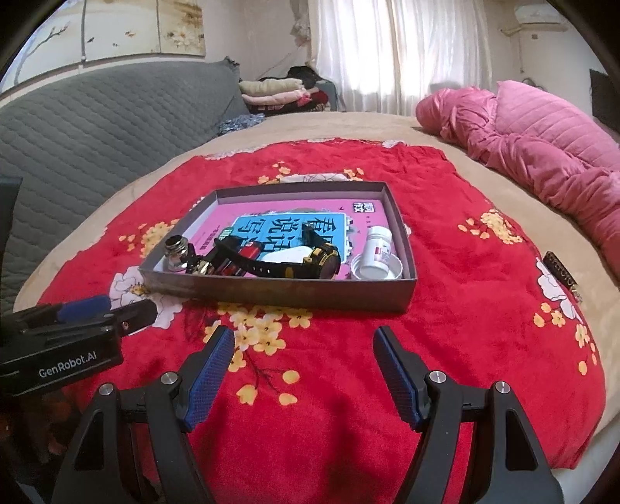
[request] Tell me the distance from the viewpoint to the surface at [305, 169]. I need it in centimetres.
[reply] 48.6 centimetres
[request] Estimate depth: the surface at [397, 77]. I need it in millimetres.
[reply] 1851 millimetres
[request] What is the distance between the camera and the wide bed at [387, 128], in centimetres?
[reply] 93.1 centimetres
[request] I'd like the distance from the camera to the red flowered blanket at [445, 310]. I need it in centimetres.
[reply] 19.2 centimetres
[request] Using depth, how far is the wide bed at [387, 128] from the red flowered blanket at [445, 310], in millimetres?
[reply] 1036 millimetres
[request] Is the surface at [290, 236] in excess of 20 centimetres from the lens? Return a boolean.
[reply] true
